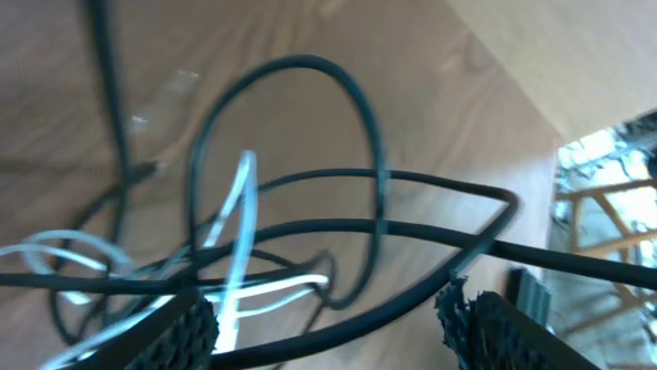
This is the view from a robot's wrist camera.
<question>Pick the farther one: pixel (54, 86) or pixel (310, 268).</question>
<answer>Pixel (310, 268).</answer>
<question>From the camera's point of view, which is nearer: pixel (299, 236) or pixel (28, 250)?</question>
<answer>Pixel (28, 250).</answer>
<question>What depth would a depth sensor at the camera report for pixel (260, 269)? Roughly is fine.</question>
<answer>35 centimetres.</answer>
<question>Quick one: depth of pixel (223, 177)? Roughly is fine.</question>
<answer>36 centimetres.</answer>
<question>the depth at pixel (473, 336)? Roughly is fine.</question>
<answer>9 centimetres.</answer>
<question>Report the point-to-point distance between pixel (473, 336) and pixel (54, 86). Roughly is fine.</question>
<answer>33 centimetres.</answer>
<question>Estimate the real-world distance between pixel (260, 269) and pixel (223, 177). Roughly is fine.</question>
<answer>8 centimetres.</answer>
